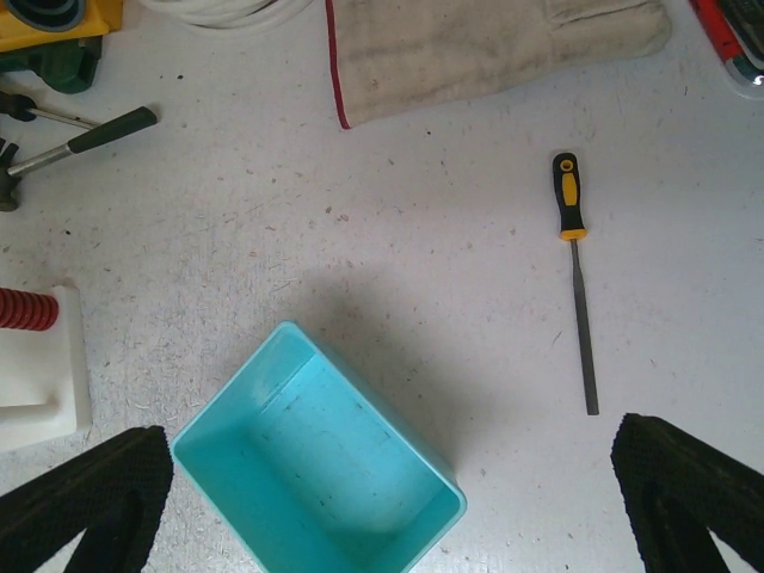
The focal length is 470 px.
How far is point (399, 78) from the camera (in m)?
0.349
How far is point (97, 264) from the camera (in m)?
0.387
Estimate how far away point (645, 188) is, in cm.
31.5
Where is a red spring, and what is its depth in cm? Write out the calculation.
Position in the image: (25, 310)
Endpoints: (27, 328), (29, 293)
Size in the image = sqrt((29 - 27)^2 + (328 - 293)^2) = 35 px
Physical size: about 2.7 cm
Distance = focal length * physical size / size in the image = 470 * 2.7 / 35 = 36.3 cm
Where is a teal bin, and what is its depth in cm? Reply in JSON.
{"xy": [325, 484], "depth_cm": 31.8}
